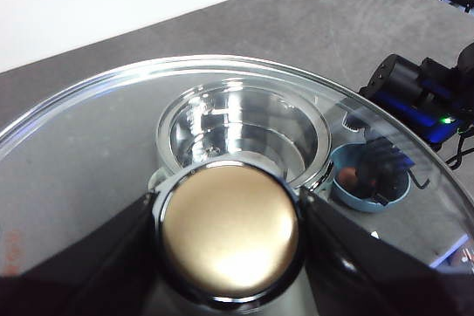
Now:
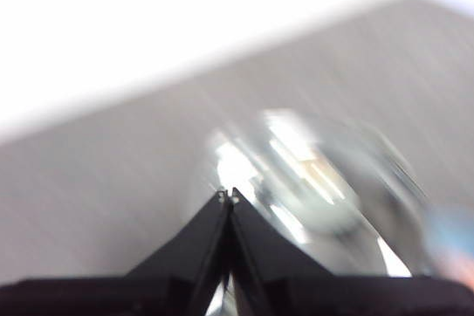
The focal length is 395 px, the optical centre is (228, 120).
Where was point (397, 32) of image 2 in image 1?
out of view
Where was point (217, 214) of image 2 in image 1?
on the gripper
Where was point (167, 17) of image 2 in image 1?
out of view
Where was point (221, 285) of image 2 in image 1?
on the gripper
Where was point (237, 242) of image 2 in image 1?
on the gripper
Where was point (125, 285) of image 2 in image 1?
on the gripper
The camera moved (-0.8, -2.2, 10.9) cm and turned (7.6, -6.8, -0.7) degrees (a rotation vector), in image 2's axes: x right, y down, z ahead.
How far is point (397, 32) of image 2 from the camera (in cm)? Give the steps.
Same point in image 1: out of view, so can't triangulate
Estimated depth ~ 100.4 cm
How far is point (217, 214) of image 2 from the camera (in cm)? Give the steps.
Same point in image 1: it moves with the camera, so can't triangulate
Estimated depth ~ 10.7 cm
